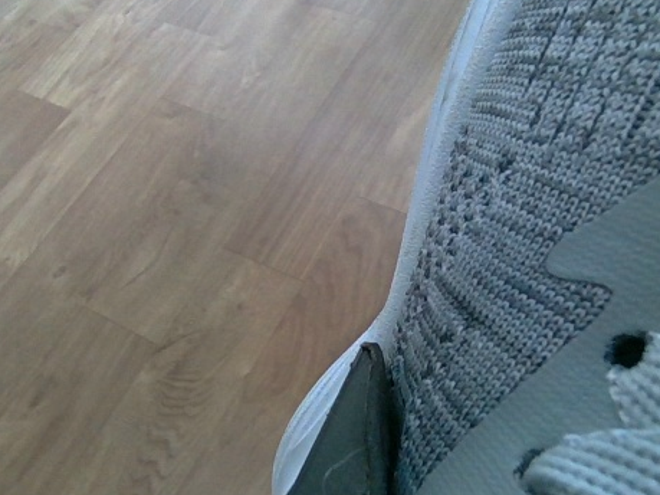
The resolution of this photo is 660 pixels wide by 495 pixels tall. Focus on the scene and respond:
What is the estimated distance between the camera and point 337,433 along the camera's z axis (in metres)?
0.07

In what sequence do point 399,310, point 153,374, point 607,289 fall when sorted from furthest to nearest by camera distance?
point 153,374 > point 399,310 > point 607,289

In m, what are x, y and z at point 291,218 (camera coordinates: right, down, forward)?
(-0.043, -0.033, 0.633)

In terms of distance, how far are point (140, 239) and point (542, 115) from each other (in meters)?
0.64

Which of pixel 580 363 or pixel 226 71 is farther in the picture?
pixel 226 71

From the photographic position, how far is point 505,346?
68 mm

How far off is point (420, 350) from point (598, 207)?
0.03 meters

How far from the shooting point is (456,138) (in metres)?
0.09

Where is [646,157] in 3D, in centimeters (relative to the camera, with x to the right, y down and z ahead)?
(3.5, -1.0, 6.2)

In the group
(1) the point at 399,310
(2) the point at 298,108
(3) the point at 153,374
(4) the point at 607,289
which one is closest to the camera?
(4) the point at 607,289

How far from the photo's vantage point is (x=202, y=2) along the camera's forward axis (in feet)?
2.79

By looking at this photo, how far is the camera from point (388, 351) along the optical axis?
0.307ft

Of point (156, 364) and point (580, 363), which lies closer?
point (580, 363)

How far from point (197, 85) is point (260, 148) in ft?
0.51

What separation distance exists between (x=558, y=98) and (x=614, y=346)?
0.101ft

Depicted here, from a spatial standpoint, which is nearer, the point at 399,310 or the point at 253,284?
the point at 399,310

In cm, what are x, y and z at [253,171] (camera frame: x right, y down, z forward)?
(-9.0, -8.9, 67.7)

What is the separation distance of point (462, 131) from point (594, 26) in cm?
2.3

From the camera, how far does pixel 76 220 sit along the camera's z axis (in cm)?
70.0

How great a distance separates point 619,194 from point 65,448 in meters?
0.61

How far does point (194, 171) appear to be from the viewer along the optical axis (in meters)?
0.70

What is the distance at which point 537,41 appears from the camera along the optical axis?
0.08 m

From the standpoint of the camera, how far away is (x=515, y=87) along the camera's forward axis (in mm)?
78
